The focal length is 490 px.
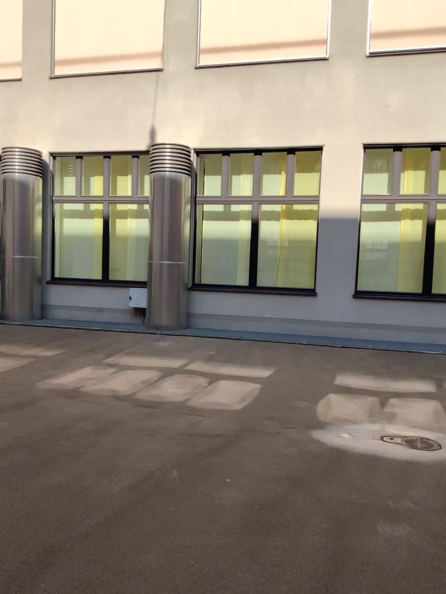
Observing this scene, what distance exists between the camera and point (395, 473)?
3613 mm

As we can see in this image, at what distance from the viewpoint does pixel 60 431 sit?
13.4 ft

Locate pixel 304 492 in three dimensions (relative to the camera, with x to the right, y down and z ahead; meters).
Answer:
(0.53, 1.29, 3.23)

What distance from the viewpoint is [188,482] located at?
3295 mm

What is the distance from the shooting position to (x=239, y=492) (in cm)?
319

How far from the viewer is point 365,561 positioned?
2.46 meters

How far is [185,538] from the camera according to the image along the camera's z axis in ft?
8.54

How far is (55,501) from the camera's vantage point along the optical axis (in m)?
2.94

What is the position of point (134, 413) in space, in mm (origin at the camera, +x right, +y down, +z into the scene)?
(-847, 1120, 4684)

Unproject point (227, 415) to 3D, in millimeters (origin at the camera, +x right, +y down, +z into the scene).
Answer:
(36, 1168, 4793)

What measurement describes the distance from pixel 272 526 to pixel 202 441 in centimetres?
142

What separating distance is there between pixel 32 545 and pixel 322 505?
1669mm

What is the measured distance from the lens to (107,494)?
121 inches

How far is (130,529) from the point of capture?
2668 millimetres
